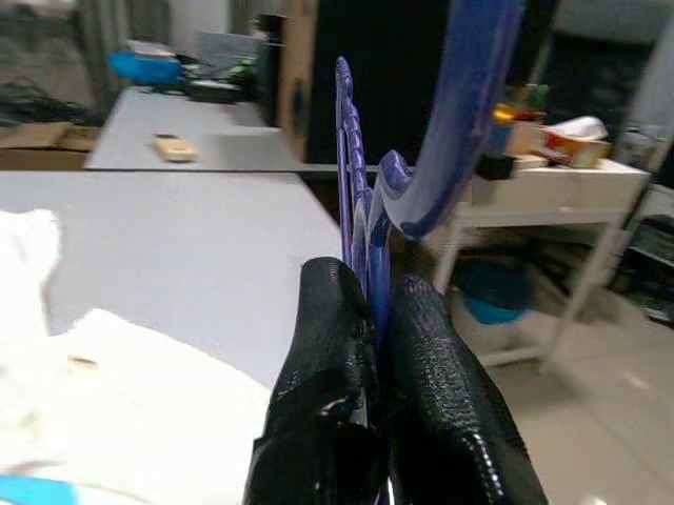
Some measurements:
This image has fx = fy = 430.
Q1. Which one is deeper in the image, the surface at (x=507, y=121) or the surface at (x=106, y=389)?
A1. The surface at (x=507, y=121).

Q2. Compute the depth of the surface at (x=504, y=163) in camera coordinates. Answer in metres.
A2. 0.871 m.

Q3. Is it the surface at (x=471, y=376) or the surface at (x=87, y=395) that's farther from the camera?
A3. The surface at (x=87, y=395).

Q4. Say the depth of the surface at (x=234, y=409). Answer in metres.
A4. 0.291 m.

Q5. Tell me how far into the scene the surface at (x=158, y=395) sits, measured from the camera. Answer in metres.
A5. 0.293 m.

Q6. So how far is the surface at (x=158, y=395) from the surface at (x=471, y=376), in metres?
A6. 0.283 m.

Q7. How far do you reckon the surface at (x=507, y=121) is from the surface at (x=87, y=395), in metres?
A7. 0.938 m.

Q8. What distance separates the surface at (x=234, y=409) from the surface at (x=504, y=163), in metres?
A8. 0.774 m.

